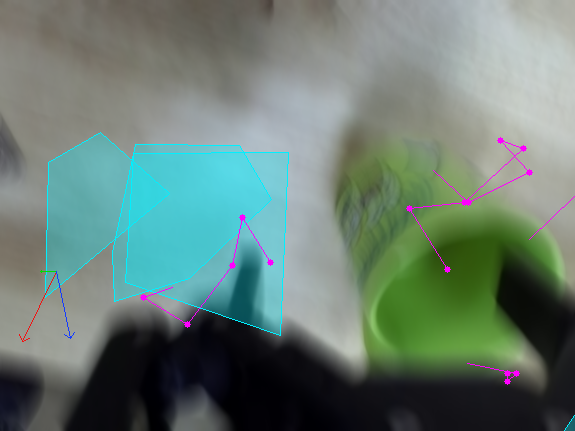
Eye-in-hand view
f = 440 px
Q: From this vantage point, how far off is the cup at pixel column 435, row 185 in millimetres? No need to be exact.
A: around 193 millimetres
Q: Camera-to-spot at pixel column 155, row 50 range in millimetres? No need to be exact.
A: around 220 millimetres
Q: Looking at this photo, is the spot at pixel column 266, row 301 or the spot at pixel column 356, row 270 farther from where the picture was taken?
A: the spot at pixel column 266, row 301
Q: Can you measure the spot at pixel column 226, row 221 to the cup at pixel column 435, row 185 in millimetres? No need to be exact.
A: around 127 millimetres
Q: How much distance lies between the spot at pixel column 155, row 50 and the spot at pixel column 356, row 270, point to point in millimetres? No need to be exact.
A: around 146 millimetres
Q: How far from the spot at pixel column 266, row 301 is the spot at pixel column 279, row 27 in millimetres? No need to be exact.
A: around 170 millimetres
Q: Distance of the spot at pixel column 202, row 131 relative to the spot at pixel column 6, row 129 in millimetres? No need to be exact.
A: around 100 millimetres
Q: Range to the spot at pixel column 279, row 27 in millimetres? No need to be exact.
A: around 219 millimetres
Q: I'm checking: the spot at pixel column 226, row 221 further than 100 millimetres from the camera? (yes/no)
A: yes
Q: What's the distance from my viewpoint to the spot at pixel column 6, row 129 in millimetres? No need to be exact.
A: around 233 millimetres
